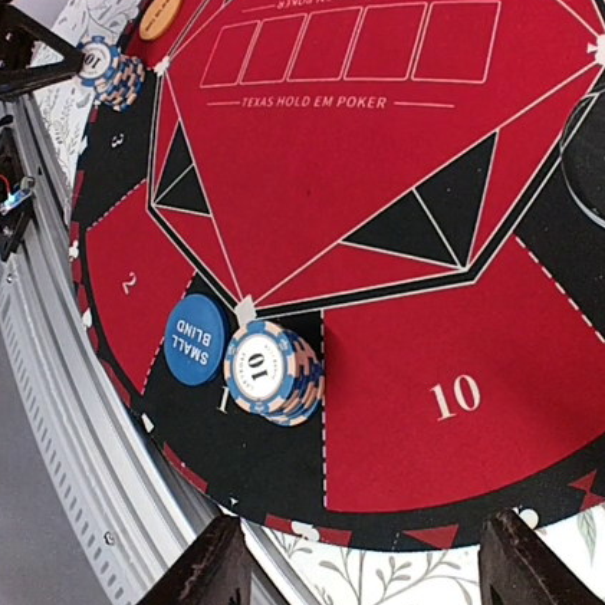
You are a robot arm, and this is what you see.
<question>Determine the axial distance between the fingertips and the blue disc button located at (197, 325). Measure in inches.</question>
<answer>6.0 in</answer>
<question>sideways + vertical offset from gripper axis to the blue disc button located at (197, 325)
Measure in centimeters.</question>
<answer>Left 8.4 cm and down 3.6 cm</answer>
